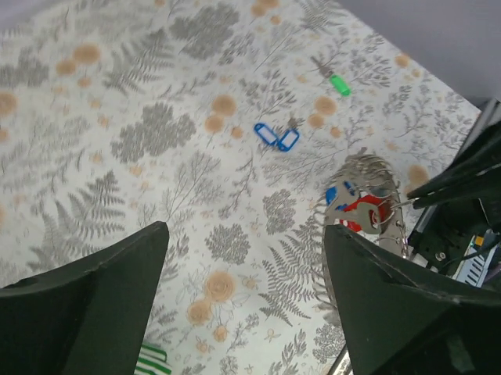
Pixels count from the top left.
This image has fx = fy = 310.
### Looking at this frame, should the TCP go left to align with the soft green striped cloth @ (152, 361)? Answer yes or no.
yes

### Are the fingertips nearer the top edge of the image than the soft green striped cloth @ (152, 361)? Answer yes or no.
yes

